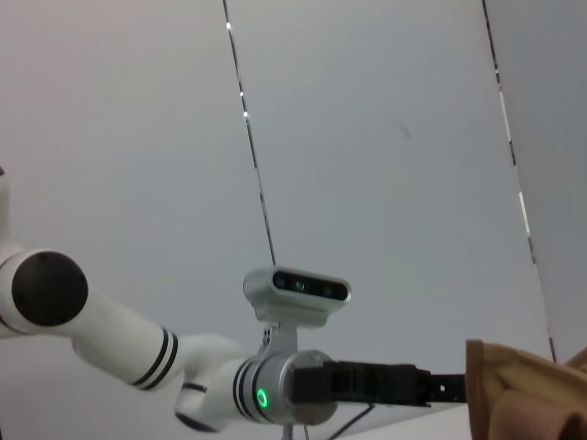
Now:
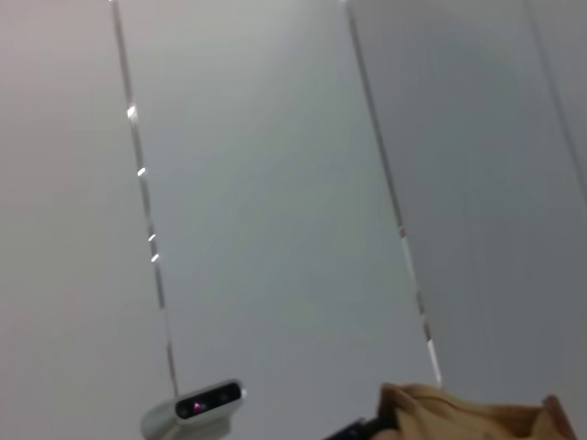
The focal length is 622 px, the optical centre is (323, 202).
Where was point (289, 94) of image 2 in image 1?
out of view
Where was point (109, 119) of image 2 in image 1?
out of view
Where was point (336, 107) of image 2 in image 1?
out of view
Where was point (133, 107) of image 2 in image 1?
out of view
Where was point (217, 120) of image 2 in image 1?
out of view
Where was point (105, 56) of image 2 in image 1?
out of view
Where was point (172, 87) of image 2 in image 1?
out of view
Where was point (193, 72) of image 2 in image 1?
out of view
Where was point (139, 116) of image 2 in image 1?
out of view
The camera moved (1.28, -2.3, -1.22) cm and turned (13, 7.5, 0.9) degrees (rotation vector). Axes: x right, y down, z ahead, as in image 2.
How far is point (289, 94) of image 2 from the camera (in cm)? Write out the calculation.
Match in image 1: out of view, so can't triangulate
Depth ≈ 88.0 cm
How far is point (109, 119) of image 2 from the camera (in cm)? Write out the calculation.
Match in image 1: out of view, so can't triangulate
Depth ≈ 82.1 cm
